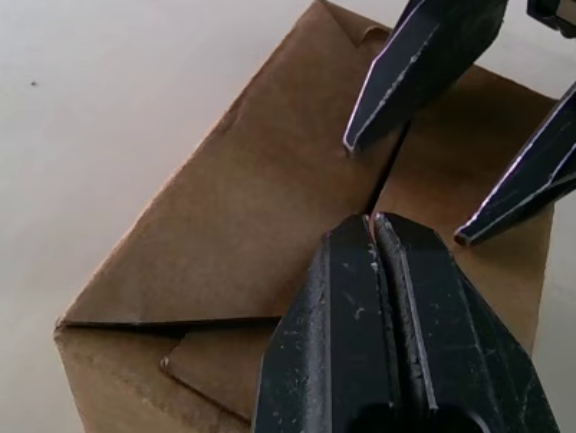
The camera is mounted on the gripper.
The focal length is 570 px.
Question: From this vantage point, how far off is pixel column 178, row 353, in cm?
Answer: 8.9 cm

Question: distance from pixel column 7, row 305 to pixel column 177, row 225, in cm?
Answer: 7.1 cm

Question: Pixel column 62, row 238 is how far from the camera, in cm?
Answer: 15.9 cm

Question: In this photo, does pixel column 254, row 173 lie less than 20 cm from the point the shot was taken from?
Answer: Yes

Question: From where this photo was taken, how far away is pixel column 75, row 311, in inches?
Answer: 3.5 in

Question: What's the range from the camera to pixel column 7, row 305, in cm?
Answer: 14.5 cm

